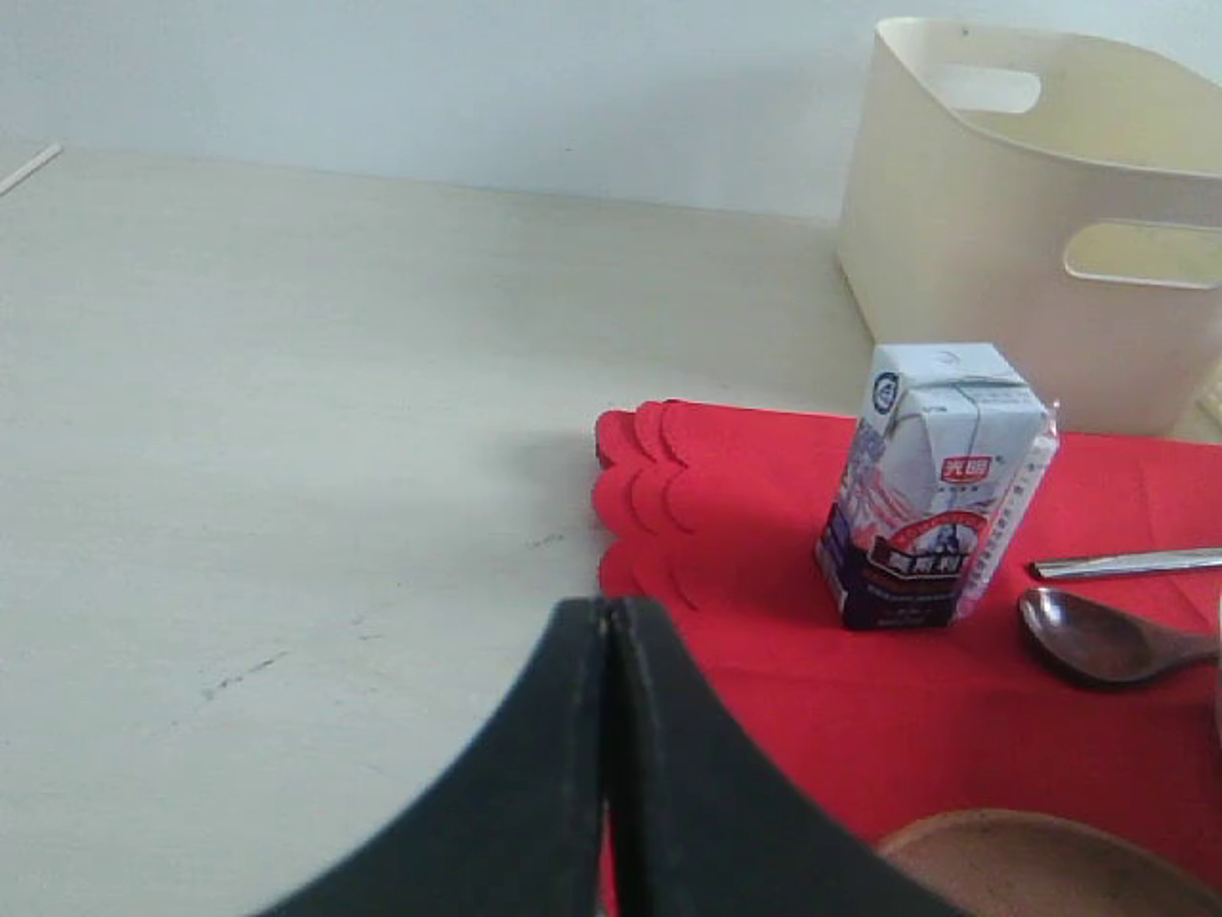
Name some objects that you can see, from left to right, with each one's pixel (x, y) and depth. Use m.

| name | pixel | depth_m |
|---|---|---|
| red cloth placemat | [716, 514] | 0.393 |
| milk carton | [944, 432] | 0.293 |
| brown plate | [984, 862] | 0.276 |
| beige plastic basket | [1051, 199] | 0.392 |
| metal spoon | [1091, 642] | 0.349 |
| silver metal utensil handle | [1192, 558] | 0.403 |

